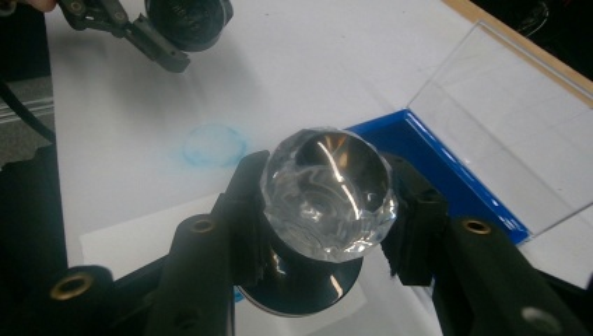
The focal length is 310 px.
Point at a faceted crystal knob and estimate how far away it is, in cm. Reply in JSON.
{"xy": [330, 199], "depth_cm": 8.2}
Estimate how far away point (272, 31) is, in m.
0.343
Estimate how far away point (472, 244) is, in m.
0.064
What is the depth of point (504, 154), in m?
0.271
